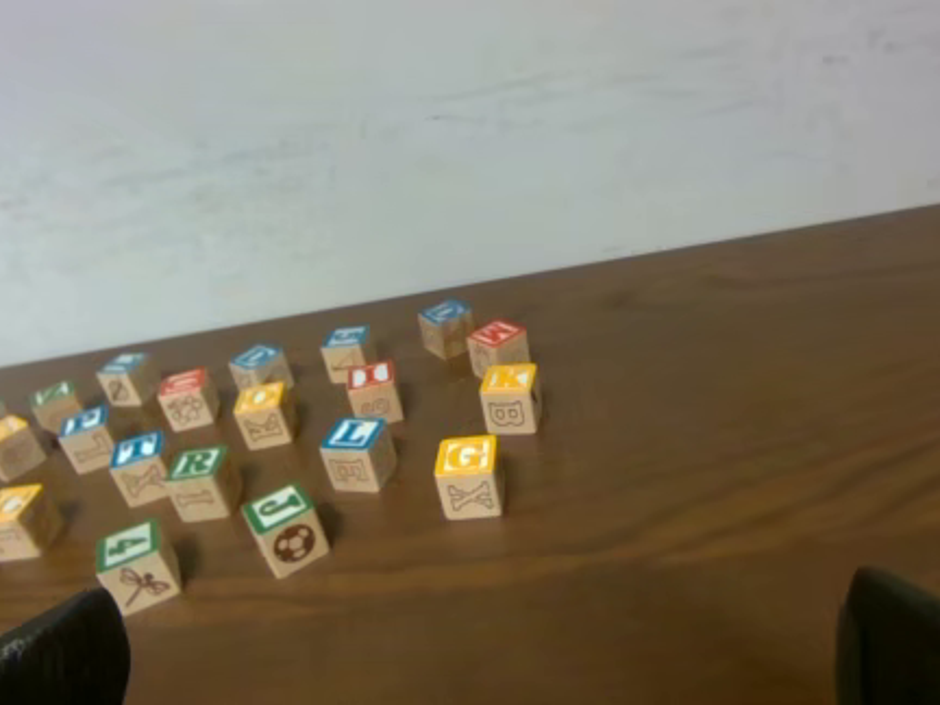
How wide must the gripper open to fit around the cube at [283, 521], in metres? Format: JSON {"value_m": 0.029}
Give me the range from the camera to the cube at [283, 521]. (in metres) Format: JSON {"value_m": 0.341}
